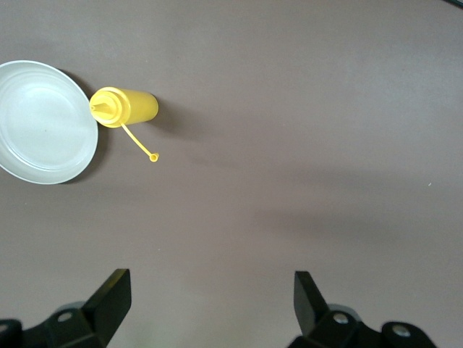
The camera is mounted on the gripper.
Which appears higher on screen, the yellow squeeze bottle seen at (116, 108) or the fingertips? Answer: the yellow squeeze bottle seen at (116, 108)
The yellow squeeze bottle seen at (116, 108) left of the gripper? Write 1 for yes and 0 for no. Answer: 1
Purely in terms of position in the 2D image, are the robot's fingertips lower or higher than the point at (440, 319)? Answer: higher
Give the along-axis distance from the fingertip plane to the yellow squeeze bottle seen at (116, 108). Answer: 17.4 centimeters
